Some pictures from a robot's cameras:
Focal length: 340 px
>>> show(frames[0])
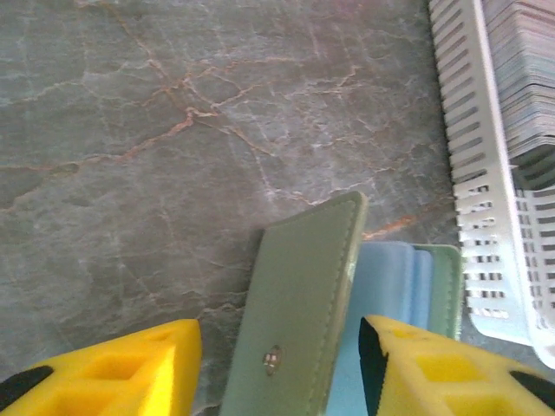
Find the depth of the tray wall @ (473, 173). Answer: around 199 mm
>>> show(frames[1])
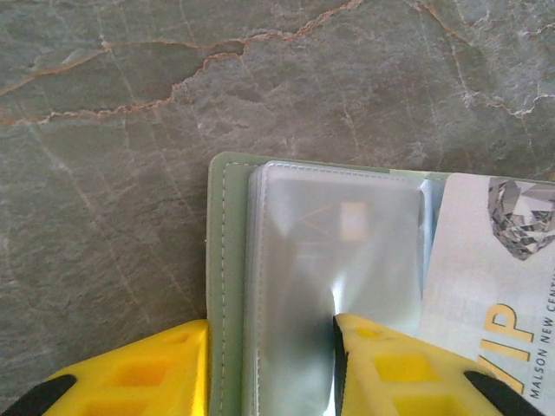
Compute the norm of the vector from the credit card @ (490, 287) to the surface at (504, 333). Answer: around 13 mm
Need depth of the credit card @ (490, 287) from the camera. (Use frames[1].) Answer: around 100 mm
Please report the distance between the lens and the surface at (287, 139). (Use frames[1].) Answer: around 103 mm
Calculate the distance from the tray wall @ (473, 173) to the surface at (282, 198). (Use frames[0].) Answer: around 118 mm
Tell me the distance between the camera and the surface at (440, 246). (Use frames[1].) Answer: around 105 mm
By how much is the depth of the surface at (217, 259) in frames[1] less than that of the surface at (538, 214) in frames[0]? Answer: 147 mm
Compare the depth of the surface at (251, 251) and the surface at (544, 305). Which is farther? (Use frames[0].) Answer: the surface at (544, 305)
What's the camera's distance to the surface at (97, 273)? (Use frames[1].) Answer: around 87 mm
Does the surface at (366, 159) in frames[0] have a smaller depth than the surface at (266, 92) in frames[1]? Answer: no
